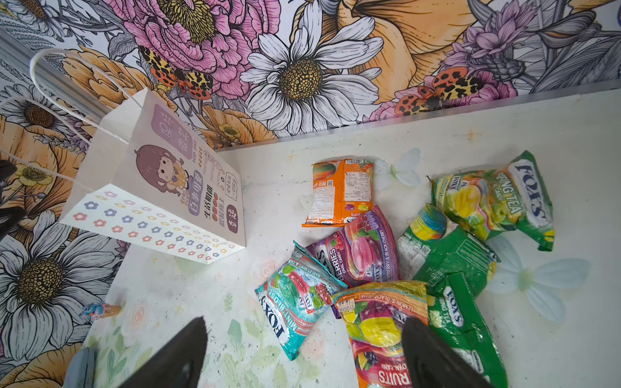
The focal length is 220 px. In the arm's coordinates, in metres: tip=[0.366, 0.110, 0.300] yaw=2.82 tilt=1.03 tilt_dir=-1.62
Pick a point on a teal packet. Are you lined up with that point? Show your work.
Teal packet: pixel (296, 293)
Where the gripper would land if lowered vertically: (371, 331)
Offset right in the image ≈ -0.118 m
Offset up in the image ≈ 0.053 m
Image right, in the arm's axes = (cos(yaw), sin(yaw)) = (cos(2.82), sin(2.82)) = (-0.949, 0.316)
Image up, in the arm's axes = (-sin(yaw), cos(yaw)) = (-0.316, -0.949)
Move = offset right × image right + offset up × image up = -0.118 × (-0.949, 0.316) + 0.053 × (-0.316, -0.949) = (0.095, -0.088) m
Goal = tip + move = (0.366, 0.110) + (0.095, -0.088) = (0.461, 0.022) m
Distance to move = √(0.095² + (-0.088)²) = 0.129 m
Lined up (within 0.02 m)? 0.129 ≥ 0.02, so no
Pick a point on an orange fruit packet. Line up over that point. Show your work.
Orange fruit packet: pixel (341, 177)
Where the gripper would land if lowered vertically: (371, 331)
Offset right in the image ≈ -0.027 m
Offset up in the image ≈ 0.251 m
Image right, in the arm's axes = (cos(yaw), sin(yaw)) = (cos(2.82), sin(2.82)) = (-0.949, 0.316)
Image up, in the arm's axes = (-sin(yaw), cos(yaw)) = (-0.316, -0.949)
Move = offset right × image right + offset up × image up = -0.027 × (-0.949, 0.316) + 0.251 × (-0.316, -0.949) = (-0.054, -0.247) m
Goal = tip + move = (0.366, 0.110) + (-0.054, -0.247) = (0.312, -0.137) m
Distance to move = √((-0.054)² + (-0.247)²) = 0.253 m
Lined up before moving (within 0.02 m)? 0.253 ≥ 0.02, so no
